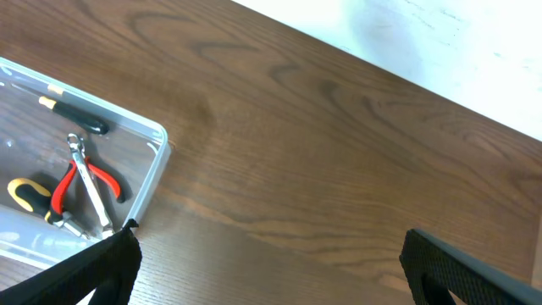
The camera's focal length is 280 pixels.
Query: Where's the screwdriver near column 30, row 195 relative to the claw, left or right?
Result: left
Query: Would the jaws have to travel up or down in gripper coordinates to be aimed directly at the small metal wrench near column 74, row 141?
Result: down
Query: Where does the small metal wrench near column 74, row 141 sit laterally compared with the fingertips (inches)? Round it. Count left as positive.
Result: +11
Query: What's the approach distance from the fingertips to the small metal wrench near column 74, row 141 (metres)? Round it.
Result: 0.29
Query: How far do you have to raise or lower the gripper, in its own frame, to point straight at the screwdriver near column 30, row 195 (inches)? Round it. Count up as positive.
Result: -5
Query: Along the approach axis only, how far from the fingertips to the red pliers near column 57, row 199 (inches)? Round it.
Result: 9
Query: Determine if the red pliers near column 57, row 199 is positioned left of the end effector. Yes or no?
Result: yes
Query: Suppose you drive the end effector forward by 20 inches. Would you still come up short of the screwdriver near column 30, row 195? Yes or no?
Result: no
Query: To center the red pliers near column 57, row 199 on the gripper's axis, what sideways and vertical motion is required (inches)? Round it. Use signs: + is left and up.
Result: (+11, -5)
